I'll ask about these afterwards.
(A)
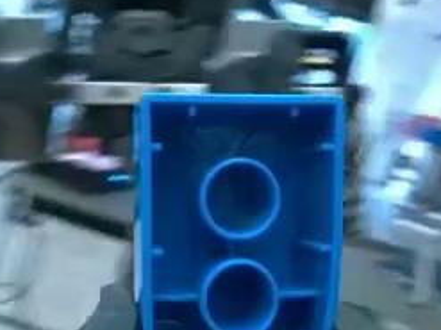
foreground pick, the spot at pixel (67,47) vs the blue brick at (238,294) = The blue brick at (238,294).
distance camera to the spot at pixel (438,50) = 4.56 m.
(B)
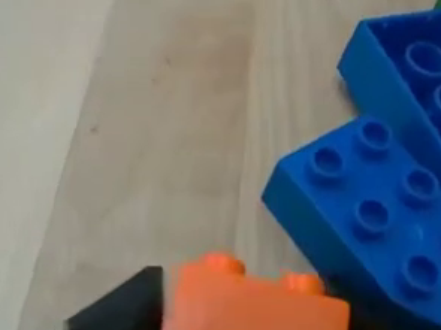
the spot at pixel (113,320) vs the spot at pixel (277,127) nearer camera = The spot at pixel (113,320).
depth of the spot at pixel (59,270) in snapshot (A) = 3.03 m.
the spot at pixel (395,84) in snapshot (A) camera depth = 4.59 m.
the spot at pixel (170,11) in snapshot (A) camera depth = 0.28 m.
